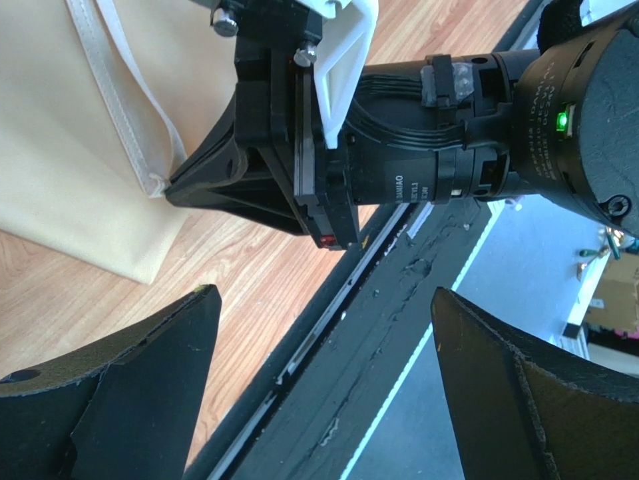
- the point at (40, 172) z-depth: 21.2 cm
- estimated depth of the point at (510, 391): 8.4 cm
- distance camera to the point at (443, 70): 15.9 cm
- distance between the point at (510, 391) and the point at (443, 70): 11.9 cm
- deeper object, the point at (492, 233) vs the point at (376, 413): the point at (492, 233)
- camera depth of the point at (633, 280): 308.6 cm
